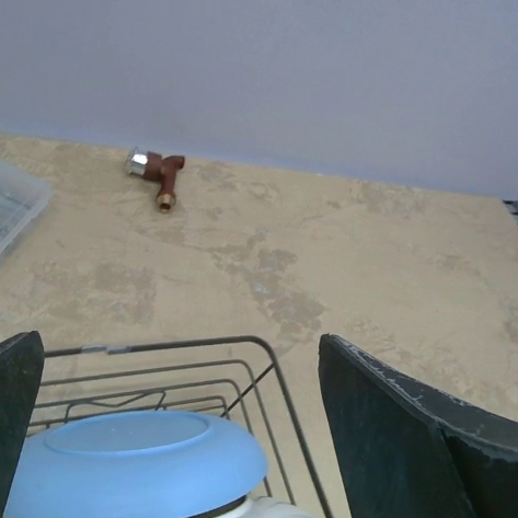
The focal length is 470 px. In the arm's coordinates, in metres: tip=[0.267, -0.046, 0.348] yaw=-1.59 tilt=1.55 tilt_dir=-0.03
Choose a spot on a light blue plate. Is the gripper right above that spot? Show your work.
Light blue plate: pixel (139, 468)
Going straight down, the gripper lands at: (115, 483)
Error right in the image ≈ 0.013 m
Error up in the image ≈ 0.010 m
Image right, in the arm's axes = (cos(yaw), sin(yaw)) = (cos(-1.59), sin(-1.59)) = (-0.019, -1.000)
Image up, in the arm's axes = (-sin(yaw), cos(yaw)) = (1.000, -0.019)
Move = error right × image right + error up × image up = 0.013 × (-0.019, -1.000) + 0.010 × (1.000, -0.019) = (0.010, -0.013) m
Target = tip + move = (0.267, -0.046) + (0.010, -0.013) = (0.277, -0.059) m
Length of the move = √(0.010² + (-0.013)²) = 0.016 m
Lined up (within 0.02 m)? 0.016 < 0.02, so yes
